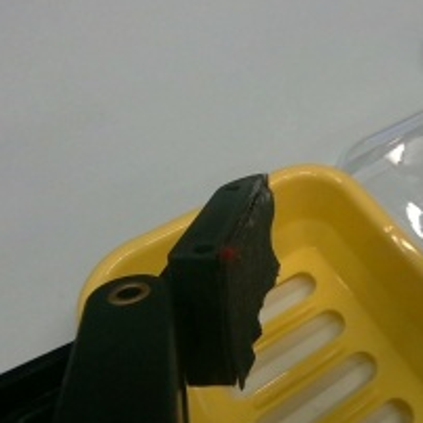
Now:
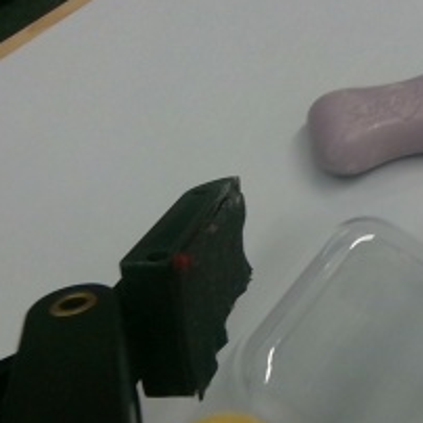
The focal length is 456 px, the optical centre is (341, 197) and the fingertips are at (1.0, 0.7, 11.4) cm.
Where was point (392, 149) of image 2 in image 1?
out of view
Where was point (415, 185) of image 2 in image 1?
out of view
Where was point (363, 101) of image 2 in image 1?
out of view
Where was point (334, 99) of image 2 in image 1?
out of view
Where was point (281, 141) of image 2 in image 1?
[418, 40]
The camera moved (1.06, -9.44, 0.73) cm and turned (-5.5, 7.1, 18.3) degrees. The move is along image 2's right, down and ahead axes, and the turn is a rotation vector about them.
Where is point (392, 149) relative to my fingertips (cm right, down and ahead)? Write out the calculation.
In image 1: out of view, so can't triangulate
Depth by eye ≈ 22.9 cm
Right of the camera = (x - centre x) · depth / focal length = (392 - 341) · 22.9 / 456 = 2.6 cm
Down from the camera = (y - centre y) · depth / focal length = (149 - 197) · 22.9 / 456 = -2.4 cm
From the fingertips = (right, down, depth) - fingertips = (2.6, -2.4, 22.9) - (1.0, 0.7, 11.4) = (1.6, -3.1, 11.5) cm
Between the fingers? no
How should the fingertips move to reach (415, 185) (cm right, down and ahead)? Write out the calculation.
In image 1: out of view, so can't triangulate
Depth by eye ≈ 23.7 cm
Right of the camera = (x - centre x) · depth / focal length = (415 - 341) · 23.7 / 456 = 3.8 cm
Down from the camera = (y - centre y) · depth / focal length = (185 - 197) · 23.7 / 456 = -0.6 cm
From the fingertips = (right, down, depth) - fingertips = (3.8, -0.6, 23.7) - (1.0, 0.7, 11.4) = (2.8, -1.3, 12.3) cm
Between the fingers? no
